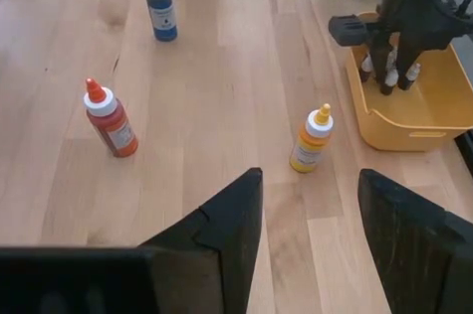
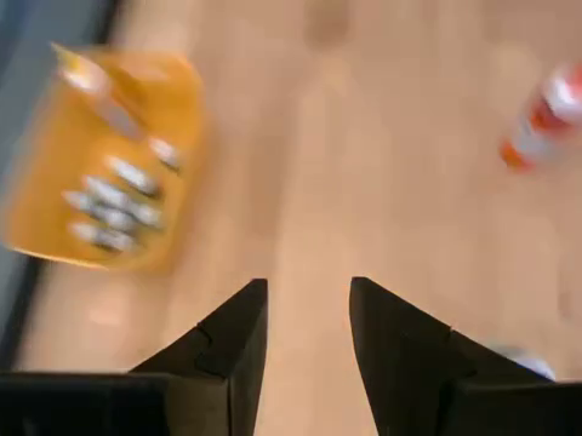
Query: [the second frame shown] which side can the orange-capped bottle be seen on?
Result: right
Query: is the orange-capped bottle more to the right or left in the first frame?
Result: left
